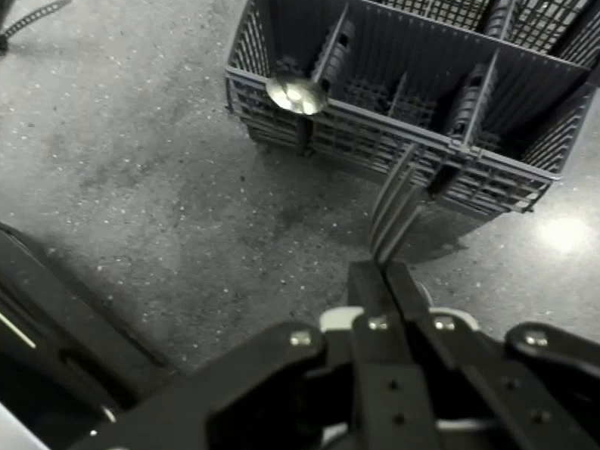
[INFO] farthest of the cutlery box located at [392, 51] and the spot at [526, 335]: the cutlery box located at [392, 51]
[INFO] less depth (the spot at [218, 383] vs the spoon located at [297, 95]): the spot at [218, 383]
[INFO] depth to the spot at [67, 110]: 48 cm
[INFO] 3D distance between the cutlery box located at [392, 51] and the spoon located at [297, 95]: 11 cm
